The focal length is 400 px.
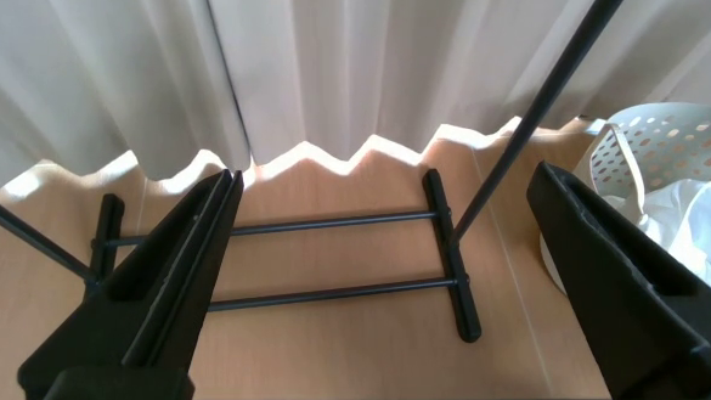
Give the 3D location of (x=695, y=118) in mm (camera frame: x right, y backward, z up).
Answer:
(663, -774, 159)

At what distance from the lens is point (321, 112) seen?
884 mm

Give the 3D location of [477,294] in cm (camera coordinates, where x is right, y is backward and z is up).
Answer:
(26.1, -86.3, -20.2)

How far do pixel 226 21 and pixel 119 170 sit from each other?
55.5 centimetres

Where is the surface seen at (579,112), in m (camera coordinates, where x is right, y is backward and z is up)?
(0.567, -1.010, 0.223)

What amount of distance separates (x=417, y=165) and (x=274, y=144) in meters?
0.368

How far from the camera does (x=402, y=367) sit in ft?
2.546

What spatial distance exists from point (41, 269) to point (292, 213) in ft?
1.772

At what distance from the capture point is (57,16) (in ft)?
1.914

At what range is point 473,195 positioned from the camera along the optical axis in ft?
3.295

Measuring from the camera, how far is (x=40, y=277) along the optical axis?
836 mm

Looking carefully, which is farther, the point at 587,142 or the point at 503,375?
the point at 587,142

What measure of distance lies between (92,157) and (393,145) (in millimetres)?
706

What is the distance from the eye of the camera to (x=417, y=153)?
3.441ft

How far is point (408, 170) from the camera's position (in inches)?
40.58

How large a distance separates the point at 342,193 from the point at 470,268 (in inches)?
13.60

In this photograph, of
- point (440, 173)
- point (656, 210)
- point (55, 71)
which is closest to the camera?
point (656, 210)

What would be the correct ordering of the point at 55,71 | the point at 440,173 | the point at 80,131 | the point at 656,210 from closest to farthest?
the point at 656,210 → the point at 55,71 → the point at 80,131 → the point at 440,173

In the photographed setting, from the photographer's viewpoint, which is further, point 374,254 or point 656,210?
point 374,254

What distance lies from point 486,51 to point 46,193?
1058 millimetres

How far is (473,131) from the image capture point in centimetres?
105.1

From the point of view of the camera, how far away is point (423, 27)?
741 millimetres
